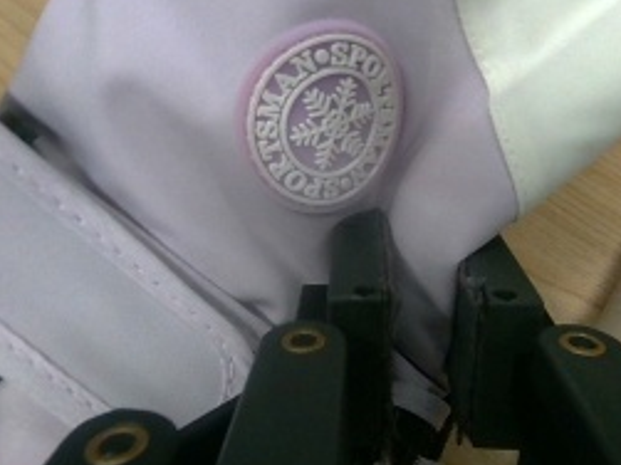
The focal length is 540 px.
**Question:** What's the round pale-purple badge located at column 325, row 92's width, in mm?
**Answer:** 29 millimetres

